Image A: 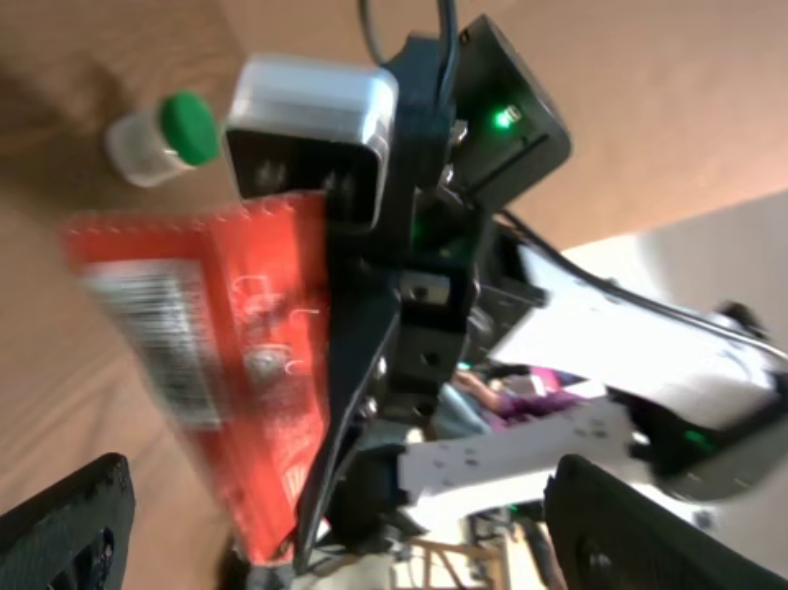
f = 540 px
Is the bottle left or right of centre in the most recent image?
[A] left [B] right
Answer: [A]
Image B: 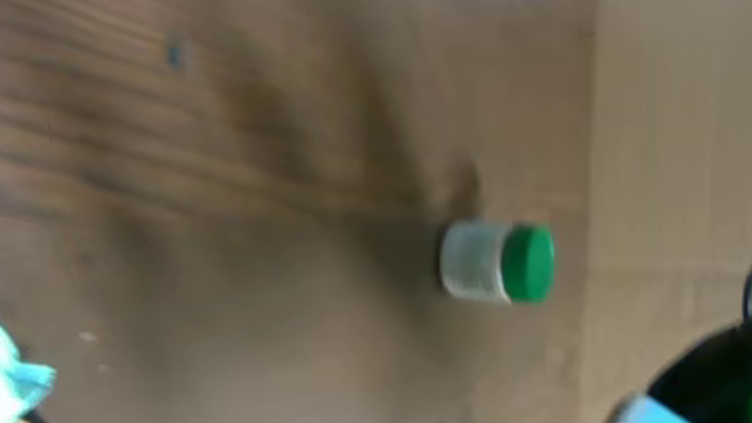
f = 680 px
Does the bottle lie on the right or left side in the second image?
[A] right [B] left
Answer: [A]
